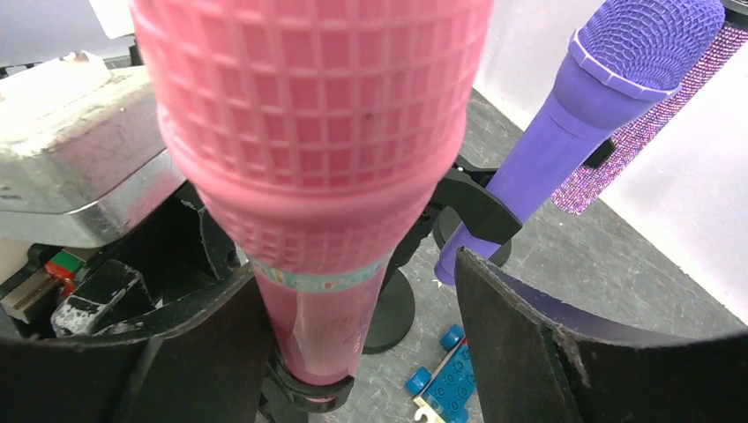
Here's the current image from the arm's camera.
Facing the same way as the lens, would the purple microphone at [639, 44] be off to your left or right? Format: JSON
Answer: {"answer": "right"}
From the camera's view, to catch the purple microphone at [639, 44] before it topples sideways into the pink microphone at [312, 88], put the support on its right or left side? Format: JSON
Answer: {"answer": "left"}
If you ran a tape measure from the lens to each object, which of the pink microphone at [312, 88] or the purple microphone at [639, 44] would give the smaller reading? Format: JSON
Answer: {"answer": "the pink microphone"}
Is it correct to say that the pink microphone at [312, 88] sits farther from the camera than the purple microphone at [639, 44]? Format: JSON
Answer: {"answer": "no"}
